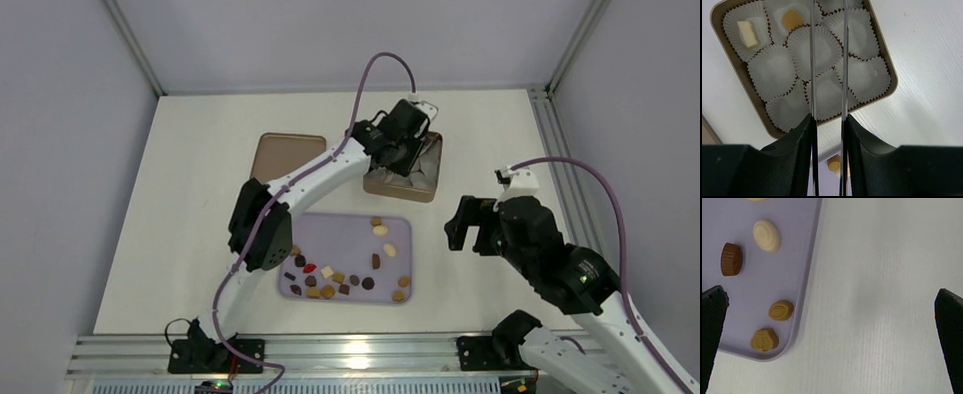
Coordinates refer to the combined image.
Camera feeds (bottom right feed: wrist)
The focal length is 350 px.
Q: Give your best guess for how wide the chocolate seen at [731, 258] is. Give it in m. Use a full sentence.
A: The real width of the chocolate seen at [731, 258] is roughly 0.023 metres.
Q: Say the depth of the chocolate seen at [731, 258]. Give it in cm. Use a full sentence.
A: The z-distance from the camera to the chocolate seen at [731, 258] is 36.9 centimetres.
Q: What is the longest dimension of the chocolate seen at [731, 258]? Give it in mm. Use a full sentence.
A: A ruler laid along the chocolate seen at [731, 258] would read about 34 millimetres.
